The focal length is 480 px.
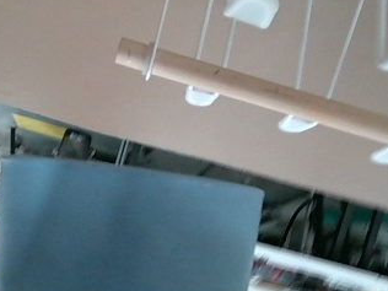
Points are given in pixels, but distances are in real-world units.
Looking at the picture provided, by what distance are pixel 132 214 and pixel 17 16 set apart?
0.542 metres

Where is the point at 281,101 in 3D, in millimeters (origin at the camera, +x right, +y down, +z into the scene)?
(45, -22, 253)

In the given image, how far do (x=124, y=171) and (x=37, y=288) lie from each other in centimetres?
3.6

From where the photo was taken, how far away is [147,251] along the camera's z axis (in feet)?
0.377

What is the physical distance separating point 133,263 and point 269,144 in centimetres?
71.1

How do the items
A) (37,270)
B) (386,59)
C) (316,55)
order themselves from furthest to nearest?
(316,55), (386,59), (37,270)

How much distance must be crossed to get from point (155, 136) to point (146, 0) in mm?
423

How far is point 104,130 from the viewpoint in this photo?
926mm

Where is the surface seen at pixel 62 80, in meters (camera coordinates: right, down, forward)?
(-0.209, -0.102, 0.740)

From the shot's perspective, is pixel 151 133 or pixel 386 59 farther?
pixel 151 133

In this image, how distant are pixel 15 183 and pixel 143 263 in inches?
1.47

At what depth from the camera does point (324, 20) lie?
47.2 centimetres

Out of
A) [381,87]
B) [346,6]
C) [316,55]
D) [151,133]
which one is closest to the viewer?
[346,6]

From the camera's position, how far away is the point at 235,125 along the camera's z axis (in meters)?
0.768

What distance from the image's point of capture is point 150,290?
115 millimetres

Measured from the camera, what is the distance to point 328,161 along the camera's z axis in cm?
82.6

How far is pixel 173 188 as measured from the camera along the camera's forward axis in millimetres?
116

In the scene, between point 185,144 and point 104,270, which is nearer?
point 104,270

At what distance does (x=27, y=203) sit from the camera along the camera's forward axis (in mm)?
112

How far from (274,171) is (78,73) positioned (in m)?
0.433

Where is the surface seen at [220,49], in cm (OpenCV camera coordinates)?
(2.9, -11.0, 56.2)

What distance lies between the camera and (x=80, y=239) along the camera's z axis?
4.41 inches

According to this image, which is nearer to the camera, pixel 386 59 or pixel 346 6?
pixel 386 59
